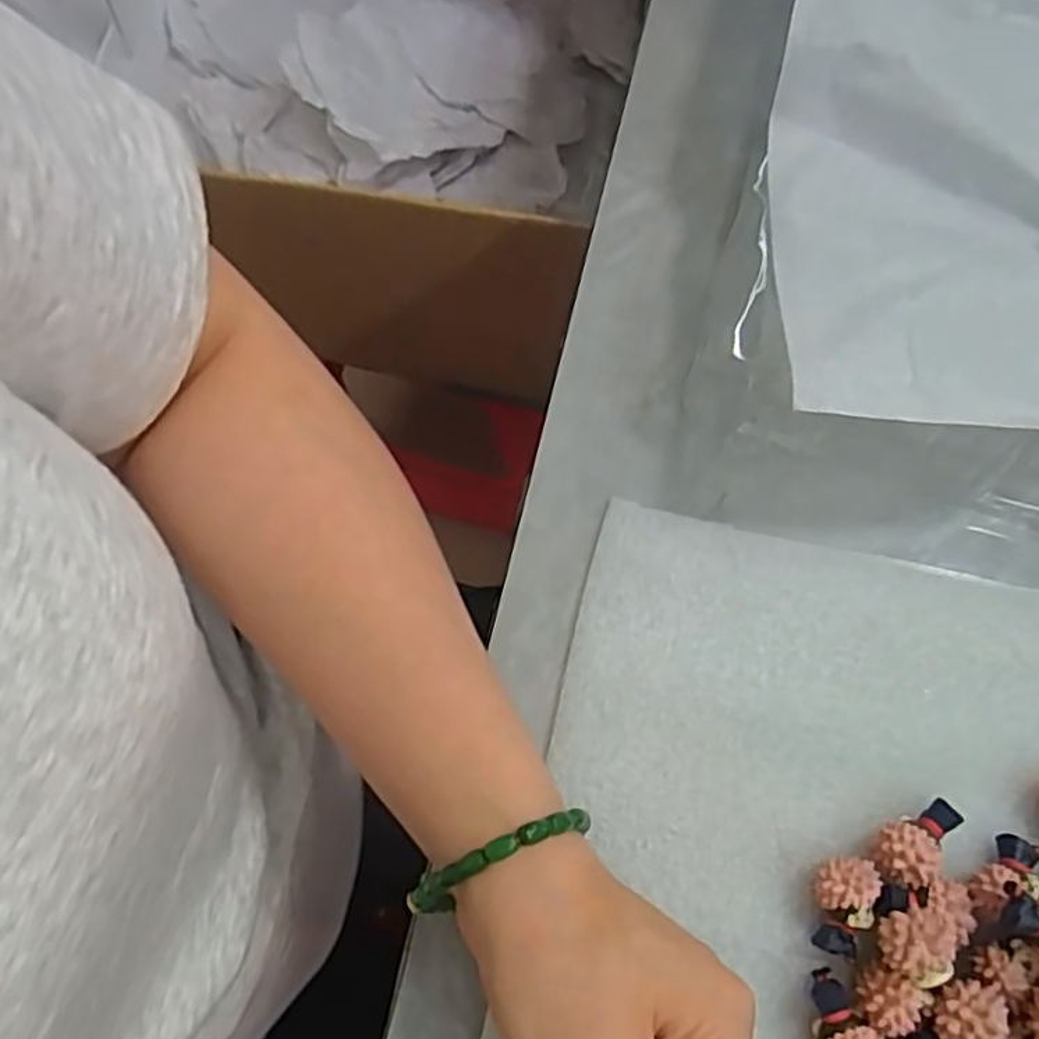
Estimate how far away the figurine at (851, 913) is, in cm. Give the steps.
Endpoints: (848, 855), (847, 959)
True span ≈ 3.2 cm
Apparent span = √((848 - 847)² + (959 - 855)²) = 104 px
Focal length ≈ 810 px
Distance = focal length · true span / apparent span = 810 · 3.2 / 104 = 24.9 cm
